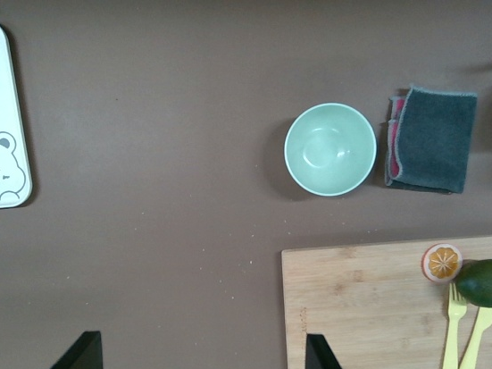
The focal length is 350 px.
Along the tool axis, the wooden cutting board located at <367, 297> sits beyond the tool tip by 341mm.
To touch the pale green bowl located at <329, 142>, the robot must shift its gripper 155mm to the right, 125mm up and 340mm forward.
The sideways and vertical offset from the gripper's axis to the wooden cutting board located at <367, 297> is 220mm to the right and 102mm down.
